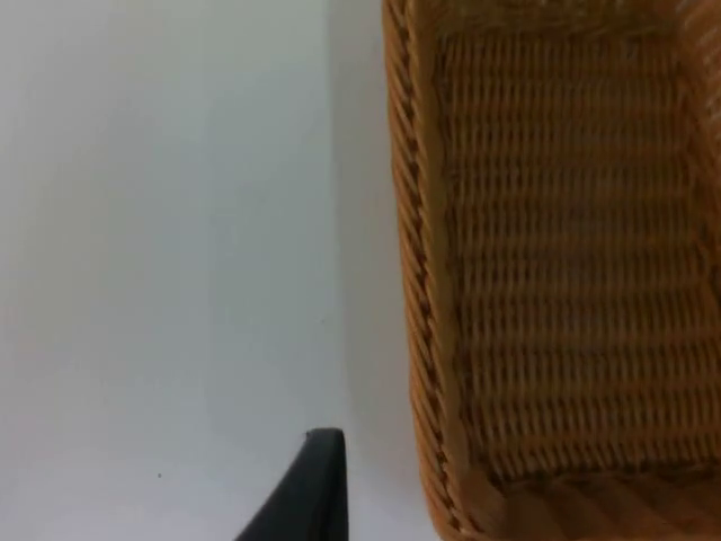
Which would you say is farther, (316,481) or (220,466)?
(220,466)

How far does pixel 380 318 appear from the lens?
1.126 feet

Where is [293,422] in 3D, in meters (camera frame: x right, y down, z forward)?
(-0.034, 0.066, 0.327)

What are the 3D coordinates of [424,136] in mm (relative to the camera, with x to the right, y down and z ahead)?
(27, -66, 313)

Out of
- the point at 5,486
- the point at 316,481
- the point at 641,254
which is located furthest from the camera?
the point at 641,254

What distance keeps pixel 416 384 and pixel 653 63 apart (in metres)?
0.232

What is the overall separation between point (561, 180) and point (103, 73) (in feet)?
0.809

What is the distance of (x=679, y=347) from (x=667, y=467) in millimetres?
59

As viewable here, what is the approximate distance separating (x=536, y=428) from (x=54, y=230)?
252mm

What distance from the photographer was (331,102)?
37.4 centimetres

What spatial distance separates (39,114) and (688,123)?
13.41 inches

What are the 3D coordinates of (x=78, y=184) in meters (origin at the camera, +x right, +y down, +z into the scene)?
(-0.143, -0.049, 0.349)

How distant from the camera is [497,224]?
0.352 metres

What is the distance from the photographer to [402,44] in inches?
12.80

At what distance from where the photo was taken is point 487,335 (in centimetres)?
33.6

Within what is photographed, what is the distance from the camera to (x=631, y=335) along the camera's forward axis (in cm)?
34.4

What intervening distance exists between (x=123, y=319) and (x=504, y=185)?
0.201 m

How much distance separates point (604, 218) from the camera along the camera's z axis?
359 millimetres

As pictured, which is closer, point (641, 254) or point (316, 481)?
point (316, 481)

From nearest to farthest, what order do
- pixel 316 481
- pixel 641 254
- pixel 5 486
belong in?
1. pixel 316 481
2. pixel 5 486
3. pixel 641 254

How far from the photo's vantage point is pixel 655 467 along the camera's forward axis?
1.074ft

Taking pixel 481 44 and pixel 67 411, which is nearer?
pixel 67 411

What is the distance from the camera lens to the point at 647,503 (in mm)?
293
